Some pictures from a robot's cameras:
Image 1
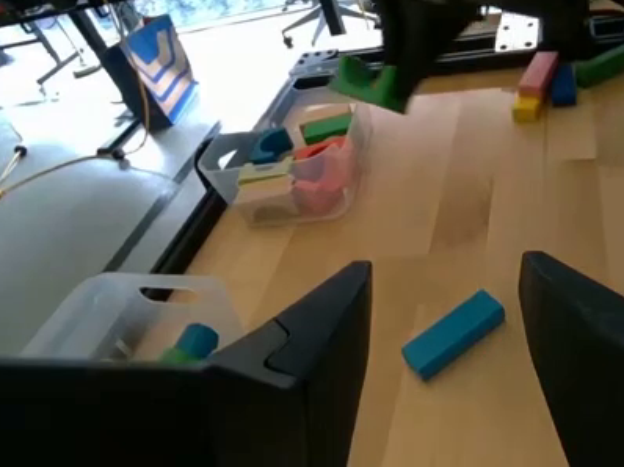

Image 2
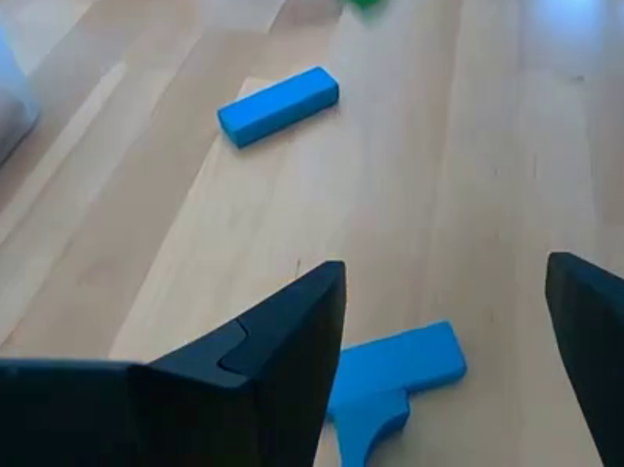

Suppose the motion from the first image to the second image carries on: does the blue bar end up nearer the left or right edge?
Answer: left
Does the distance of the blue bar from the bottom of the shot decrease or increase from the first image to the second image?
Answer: increase
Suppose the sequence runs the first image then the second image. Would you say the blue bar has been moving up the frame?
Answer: yes
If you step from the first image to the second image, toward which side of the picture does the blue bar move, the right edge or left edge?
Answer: left edge
